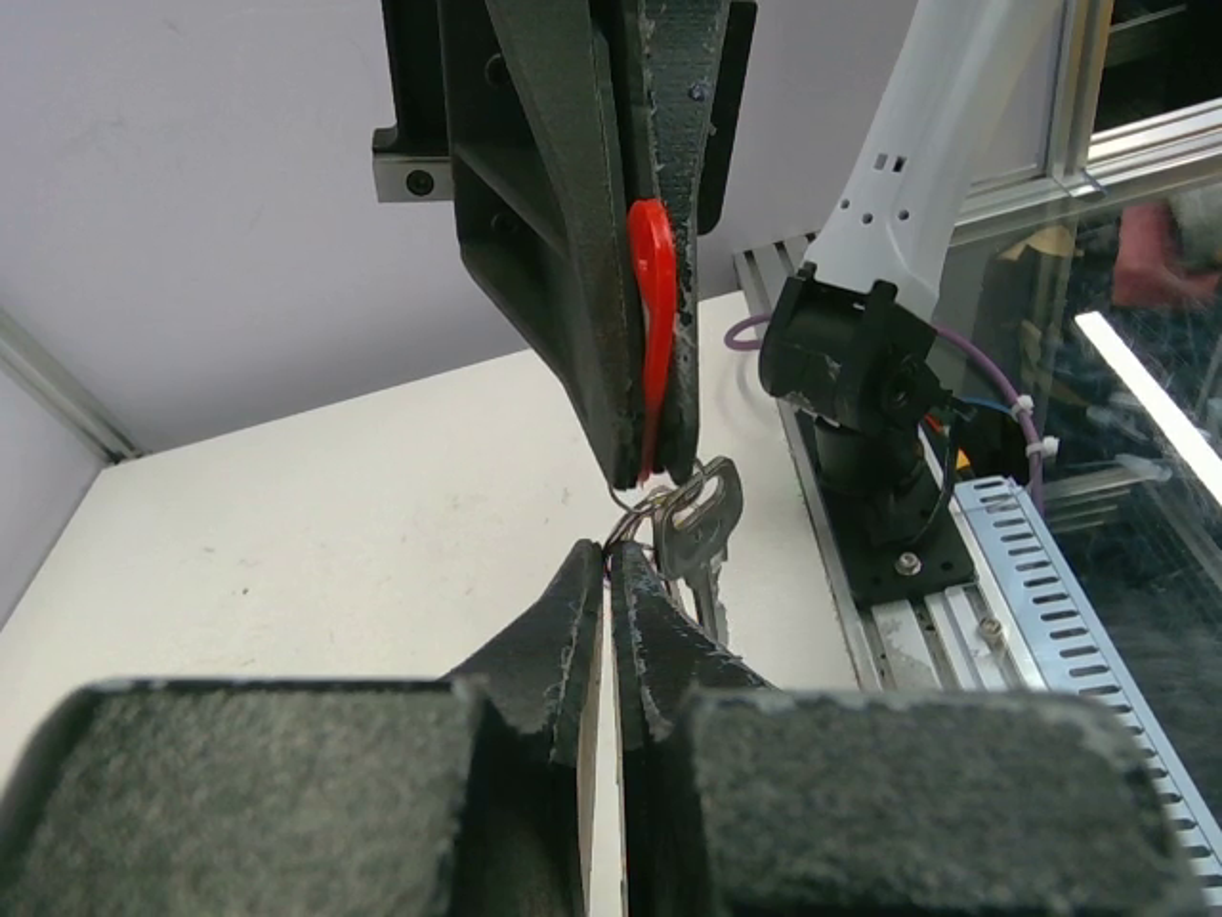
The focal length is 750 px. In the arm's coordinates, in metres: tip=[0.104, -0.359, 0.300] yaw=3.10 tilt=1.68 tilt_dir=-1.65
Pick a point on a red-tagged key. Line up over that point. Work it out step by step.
Red-tagged key: pixel (652, 237)
Going straight down, the gripper lands: below the image
Error right in the image: about 0.025 m
Error up in the image: about 0.004 m
Image right, in the arm's axes = (cos(yaw), sin(yaw)) = (cos(3.10), sin(3.10)) = (-0.999, 0.042)
Image up, in the arm's axes = (-sin(yaw), cos(yaw)) = (-0.042, -0.999)
Move = error right * image right + error up * image up = 0.025 * (-0.999, 0.042) + 0.004 * (-0.042, -0.999) = (-0.025, -0.003) m
Target = tip + move = (0.104, -0.359) + (-0.025, -0.003) = (0.079, -0.362) m
Length of the move = sqrt((-0.025)^2 + (-0.003)^2) = 0.025 m
Lined up to begin with (within 0.02 m)? 0.025 >= 0.02, so no
